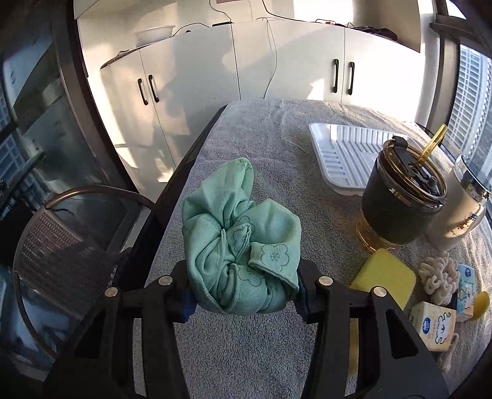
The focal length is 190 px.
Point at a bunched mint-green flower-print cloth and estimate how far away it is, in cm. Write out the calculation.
Location: (243, 236)
Endpoints: (183, 245), (301, 229)
Size in pixels = √((301 - 183)² + (245 - 229)²) = 119 px
True size ≈ 5.9 cm
Depth = focal length · true size / size in pixels = 190 · 5.9 / 119 = 9.4 cm
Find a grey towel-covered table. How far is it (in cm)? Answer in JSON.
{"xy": [267, 138], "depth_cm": 37.2}
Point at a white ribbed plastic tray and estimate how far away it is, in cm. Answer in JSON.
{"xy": [344, 150], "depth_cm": 32.4}
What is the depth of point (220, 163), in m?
0.323
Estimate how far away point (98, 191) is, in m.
0.456
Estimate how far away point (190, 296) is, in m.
0.075
